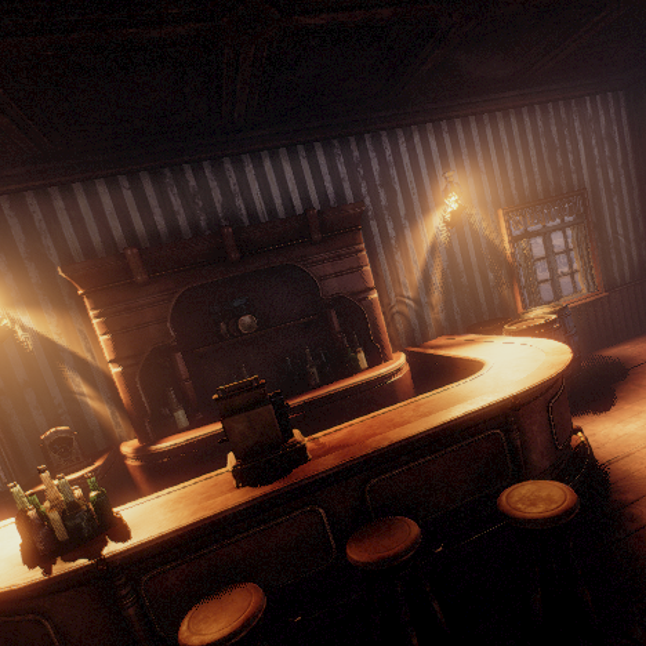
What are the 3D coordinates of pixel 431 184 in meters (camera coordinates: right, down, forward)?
(1.47, -1.83, 5.96)

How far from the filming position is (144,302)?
15.7 feet

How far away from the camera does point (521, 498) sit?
215 centimetres

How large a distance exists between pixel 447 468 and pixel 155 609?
6.36 feet

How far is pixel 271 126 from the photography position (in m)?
5.34

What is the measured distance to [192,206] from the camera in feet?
17.3

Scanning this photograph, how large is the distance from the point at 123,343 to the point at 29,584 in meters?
2.74

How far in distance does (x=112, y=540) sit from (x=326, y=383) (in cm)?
298

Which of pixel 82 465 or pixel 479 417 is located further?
pixel 82 465

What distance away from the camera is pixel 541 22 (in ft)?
14.5

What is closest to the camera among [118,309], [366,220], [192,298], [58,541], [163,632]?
[163,632]

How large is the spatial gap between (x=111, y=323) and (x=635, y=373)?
6.10 m

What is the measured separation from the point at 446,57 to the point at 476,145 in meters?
1.72

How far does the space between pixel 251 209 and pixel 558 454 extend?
13.7ft

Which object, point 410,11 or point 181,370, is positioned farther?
point 181,370

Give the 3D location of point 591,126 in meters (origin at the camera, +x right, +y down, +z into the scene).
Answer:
(4.07, -2.94, 6.57)

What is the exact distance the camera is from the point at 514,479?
3.01m

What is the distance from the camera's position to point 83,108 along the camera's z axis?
4.02m

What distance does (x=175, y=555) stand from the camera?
98.3 inches

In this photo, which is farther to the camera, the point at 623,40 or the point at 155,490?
the point at 623,40

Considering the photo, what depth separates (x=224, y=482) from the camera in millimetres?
2903

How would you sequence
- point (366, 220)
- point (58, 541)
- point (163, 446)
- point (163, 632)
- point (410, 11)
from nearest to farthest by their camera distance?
point (163, 632), point (58, 541), point (410, 11), point (163, 446), point (366, 220)

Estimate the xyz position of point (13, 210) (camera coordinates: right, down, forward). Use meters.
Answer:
(-3.08, -1.10, 4.90)
